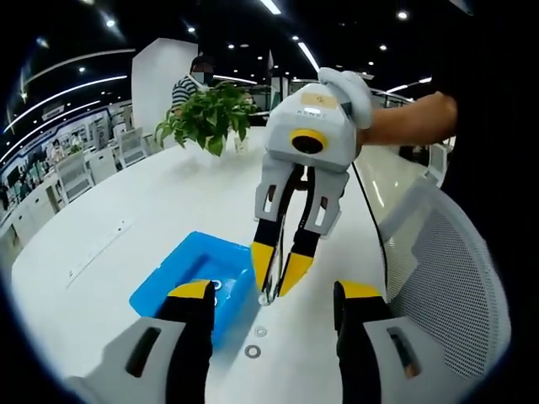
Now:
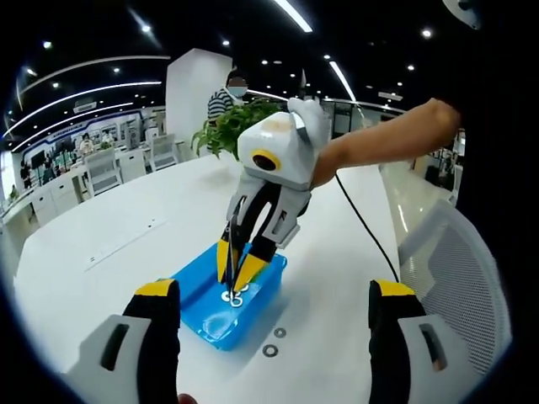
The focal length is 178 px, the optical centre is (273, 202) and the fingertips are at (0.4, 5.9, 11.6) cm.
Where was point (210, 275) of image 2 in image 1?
[186, 270]
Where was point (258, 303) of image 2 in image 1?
[235, 301]
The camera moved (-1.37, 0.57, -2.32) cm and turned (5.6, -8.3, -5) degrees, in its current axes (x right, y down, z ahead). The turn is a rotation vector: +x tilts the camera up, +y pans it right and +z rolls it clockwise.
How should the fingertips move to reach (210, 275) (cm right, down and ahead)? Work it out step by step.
Same point in image 1: (186, 270)
Lens distortion: too large to triangulate
Depth ≈ 27.1 cm
Right of the camera ≈ -10.7 cm
Down from the camera ≈ 12.4 cm
Offset = (right, down, depth) - fingertips = (-10.7, 12.4, 27.1) - (0.4, 5.9, 11.6) = (-11.1, 6.5, 15.5) cm
Between the fingers? no
